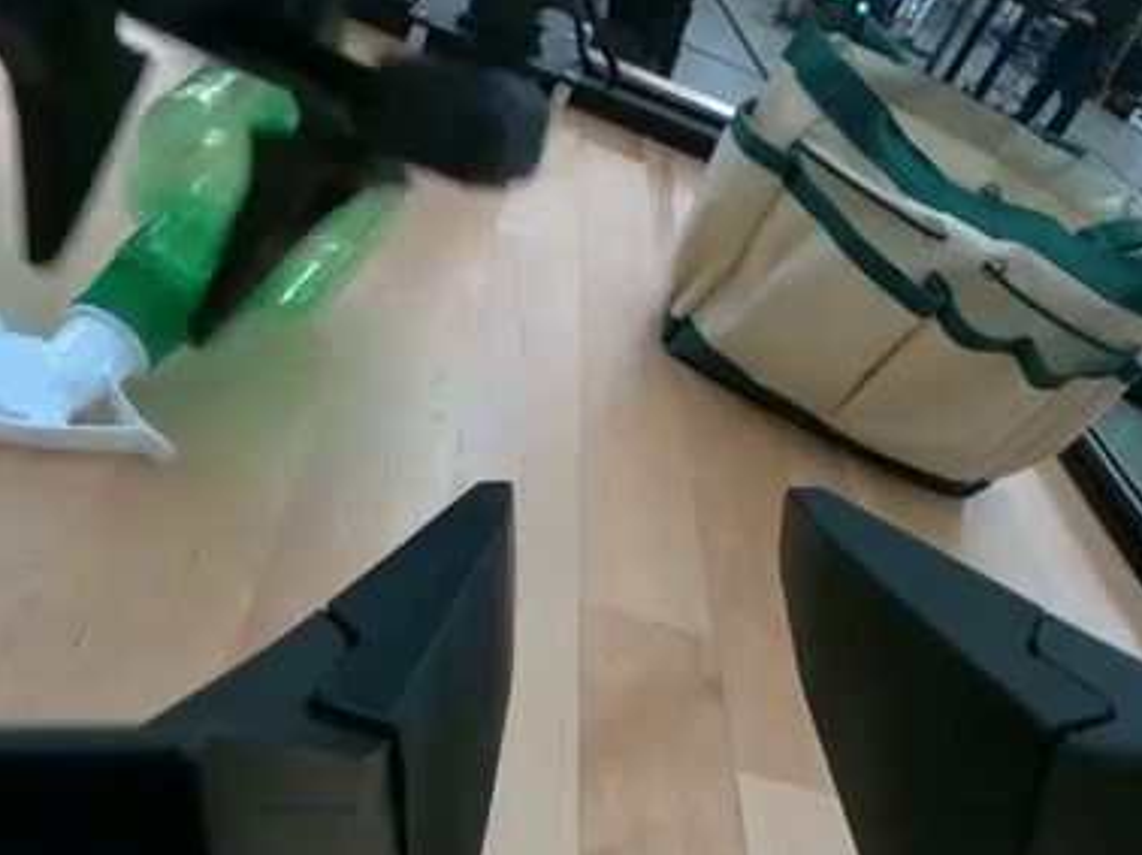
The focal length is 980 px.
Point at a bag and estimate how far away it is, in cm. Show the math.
Position in the image: (935, 279)
Edges: (712, 151), (1107, 407)
Apparent size = √((1107 − 712)² + (407 − 151)²) = 471 px
True size ≈ 19.7 cm
Depth = focal length × true size ÷ apparent size = 980 × 19.7 ÷ 471 = 41.0 cm
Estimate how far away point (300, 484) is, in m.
0.306
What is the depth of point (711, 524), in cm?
37.4
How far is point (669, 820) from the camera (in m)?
0.259
